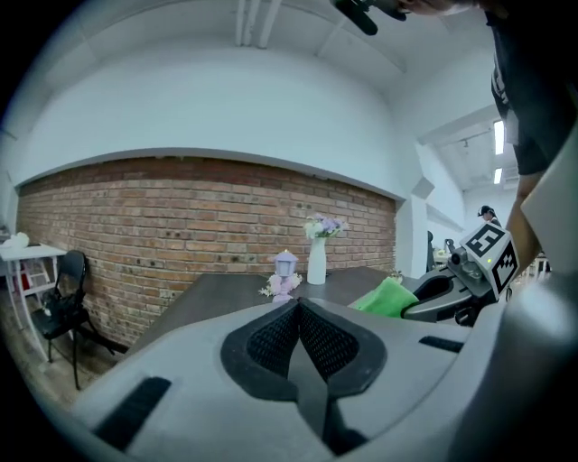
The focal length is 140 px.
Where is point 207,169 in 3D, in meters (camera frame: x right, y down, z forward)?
(-0.516, -0.375, 0.701)

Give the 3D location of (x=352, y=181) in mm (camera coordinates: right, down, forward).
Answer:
(444, -373, 947)

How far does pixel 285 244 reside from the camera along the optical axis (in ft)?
2.801

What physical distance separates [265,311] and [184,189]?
2.916 ft

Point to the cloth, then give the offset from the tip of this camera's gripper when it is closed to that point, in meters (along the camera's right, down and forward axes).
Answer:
(389, 296), offset (0.131, 0.040, 0.053)

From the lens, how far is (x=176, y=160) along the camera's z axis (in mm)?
632

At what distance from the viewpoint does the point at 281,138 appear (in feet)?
2.363

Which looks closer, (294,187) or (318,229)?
(318,229)

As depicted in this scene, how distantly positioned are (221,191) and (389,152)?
155.5 cm

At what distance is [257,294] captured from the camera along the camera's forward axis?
0.500 metres

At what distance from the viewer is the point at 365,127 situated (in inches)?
39.31

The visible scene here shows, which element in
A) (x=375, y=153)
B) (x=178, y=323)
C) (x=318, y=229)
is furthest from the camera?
(x=375, y=153)

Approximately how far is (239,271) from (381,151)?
5.065 ft

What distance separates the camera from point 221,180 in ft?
2.400

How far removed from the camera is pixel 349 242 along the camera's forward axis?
1.031m

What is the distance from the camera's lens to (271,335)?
0.070 metres

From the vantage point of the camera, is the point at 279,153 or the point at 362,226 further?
the point at 362,226

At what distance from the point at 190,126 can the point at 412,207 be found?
1.873 m
